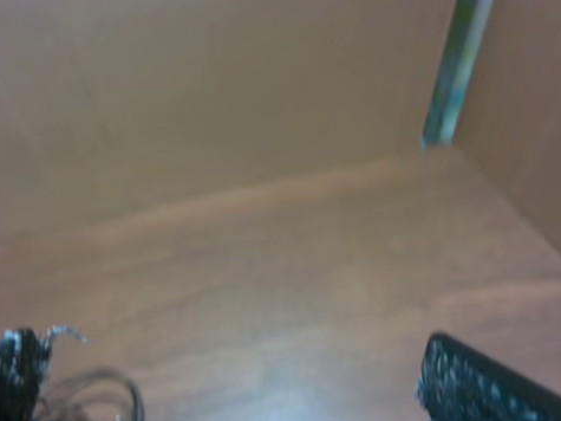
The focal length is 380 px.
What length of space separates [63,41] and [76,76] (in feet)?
0.193

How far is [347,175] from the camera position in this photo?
0.881 meters

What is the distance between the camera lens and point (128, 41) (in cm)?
61.2

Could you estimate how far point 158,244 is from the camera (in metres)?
0.776

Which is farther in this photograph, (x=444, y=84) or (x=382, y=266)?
(x=444, y=84)

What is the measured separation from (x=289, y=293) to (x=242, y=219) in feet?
0.686

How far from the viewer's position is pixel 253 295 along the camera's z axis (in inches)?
26.68

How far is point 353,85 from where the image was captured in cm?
77.5

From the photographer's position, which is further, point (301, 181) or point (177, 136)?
point (301, 181)

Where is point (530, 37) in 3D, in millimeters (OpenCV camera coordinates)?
(402, -280, 662)

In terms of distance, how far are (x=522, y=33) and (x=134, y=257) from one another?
803 millimetres

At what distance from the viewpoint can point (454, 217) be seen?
2.540 feet

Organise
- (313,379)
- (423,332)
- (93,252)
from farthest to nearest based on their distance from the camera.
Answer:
(93,252)
(423,332)
(313,379)

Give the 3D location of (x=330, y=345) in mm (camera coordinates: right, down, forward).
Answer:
(75, 210, 606)

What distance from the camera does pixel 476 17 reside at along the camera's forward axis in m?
0.740

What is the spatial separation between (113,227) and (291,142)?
17.10 inches

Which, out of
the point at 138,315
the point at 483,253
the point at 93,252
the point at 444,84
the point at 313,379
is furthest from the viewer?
the point at 444,84

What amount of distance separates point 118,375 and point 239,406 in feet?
0.666

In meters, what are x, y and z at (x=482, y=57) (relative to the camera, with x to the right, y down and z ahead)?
(0.385, -0.294, 0.777)

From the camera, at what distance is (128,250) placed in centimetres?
77.1

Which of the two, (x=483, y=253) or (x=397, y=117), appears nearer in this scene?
(x=483, y=253)

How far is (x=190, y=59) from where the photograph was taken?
0.658 metres

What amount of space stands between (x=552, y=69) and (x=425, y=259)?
13.95 inches
